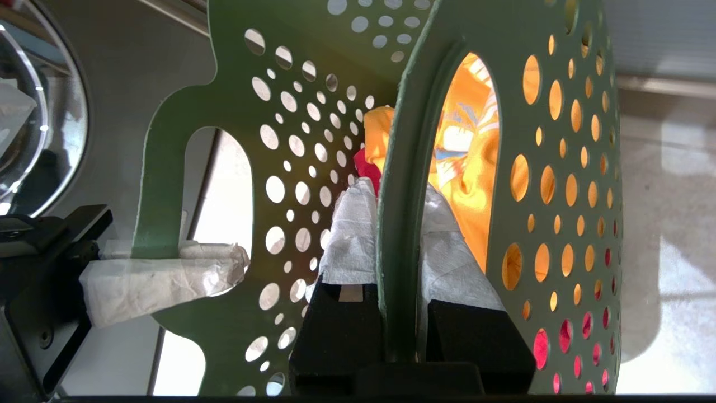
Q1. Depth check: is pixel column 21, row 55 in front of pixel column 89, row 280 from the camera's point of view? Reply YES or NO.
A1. NO.

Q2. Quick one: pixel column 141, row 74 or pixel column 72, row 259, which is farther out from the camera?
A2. Pixel column 141, row 74.

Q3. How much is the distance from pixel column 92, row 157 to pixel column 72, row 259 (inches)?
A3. About 30.8 inches.

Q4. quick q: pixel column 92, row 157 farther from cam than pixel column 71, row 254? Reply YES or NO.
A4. YES.

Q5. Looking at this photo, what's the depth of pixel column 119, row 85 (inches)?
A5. About 30.0 inches.

